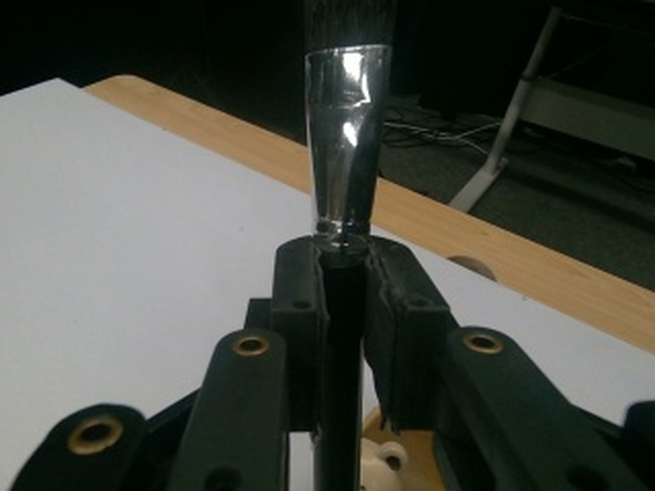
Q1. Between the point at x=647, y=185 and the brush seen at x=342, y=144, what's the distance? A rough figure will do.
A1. 215 cm

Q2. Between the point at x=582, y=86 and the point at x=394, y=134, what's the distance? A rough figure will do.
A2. 69 cm

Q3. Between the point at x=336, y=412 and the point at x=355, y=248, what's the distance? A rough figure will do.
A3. 3 cm

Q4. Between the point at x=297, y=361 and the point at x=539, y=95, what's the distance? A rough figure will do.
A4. 166 cm

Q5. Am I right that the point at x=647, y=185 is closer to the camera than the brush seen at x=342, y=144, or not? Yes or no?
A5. No

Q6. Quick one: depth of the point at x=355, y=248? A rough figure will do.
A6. Its depth is about 9 cm.

